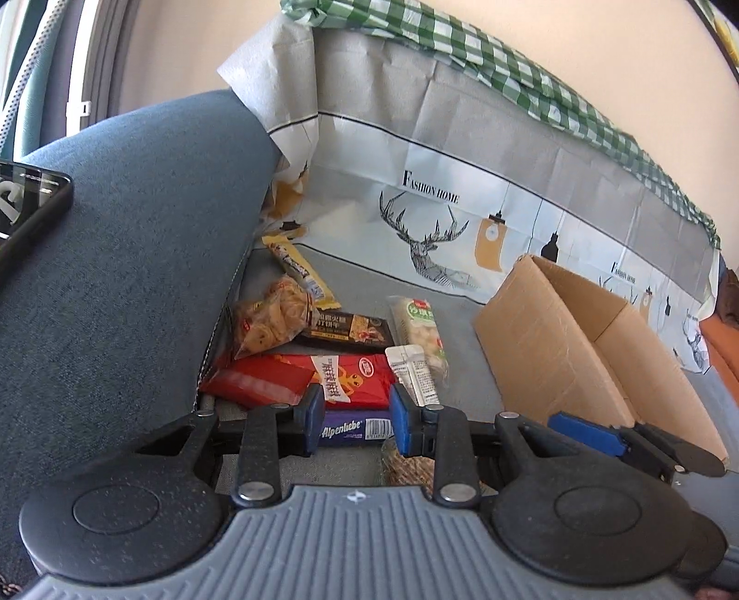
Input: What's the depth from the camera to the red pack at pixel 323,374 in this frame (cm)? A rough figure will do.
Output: 30 cm
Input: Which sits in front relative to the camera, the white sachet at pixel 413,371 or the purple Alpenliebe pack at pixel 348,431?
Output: The purple Alpenliebe pack
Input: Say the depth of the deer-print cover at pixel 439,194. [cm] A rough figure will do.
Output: 60 cm
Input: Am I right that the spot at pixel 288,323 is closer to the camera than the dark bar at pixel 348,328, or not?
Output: Yes
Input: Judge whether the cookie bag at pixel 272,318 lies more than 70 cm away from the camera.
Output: No
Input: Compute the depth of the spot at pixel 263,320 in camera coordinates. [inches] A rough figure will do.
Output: 11 in
